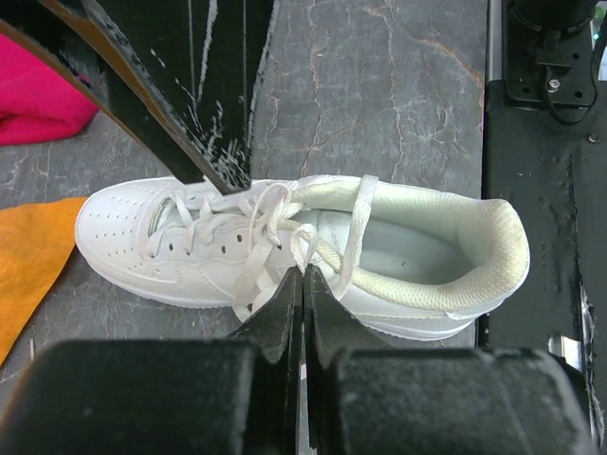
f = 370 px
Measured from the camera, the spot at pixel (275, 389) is 4.7 cm away.
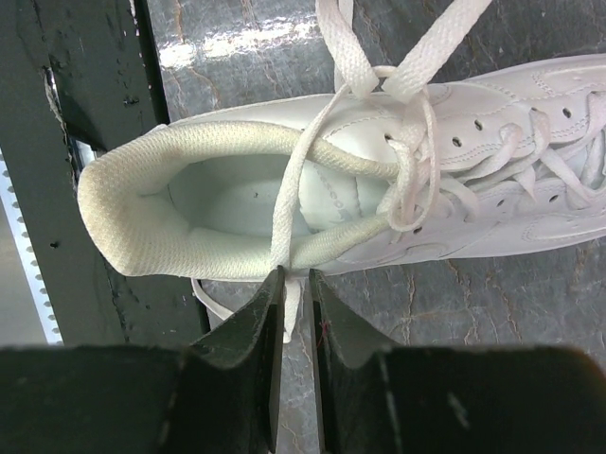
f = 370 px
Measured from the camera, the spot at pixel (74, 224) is 25.4 cm away.
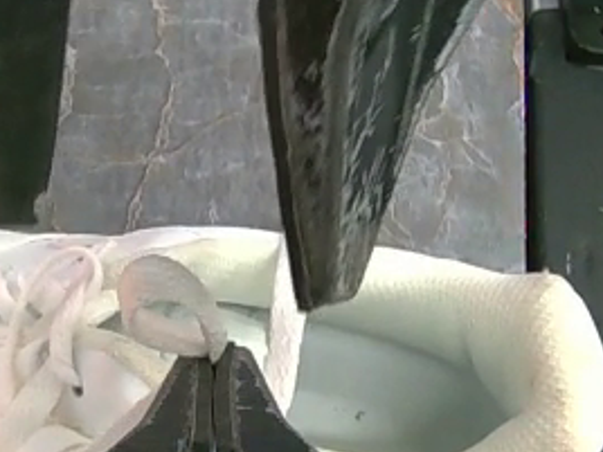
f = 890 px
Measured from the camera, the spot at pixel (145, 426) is 10.7 cm away.
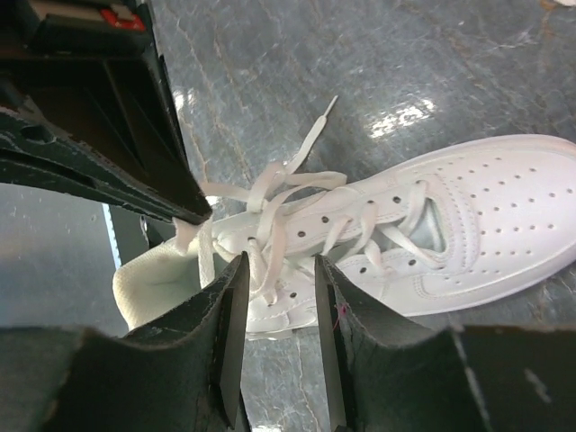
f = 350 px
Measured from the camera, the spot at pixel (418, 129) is 24.5 cm away.
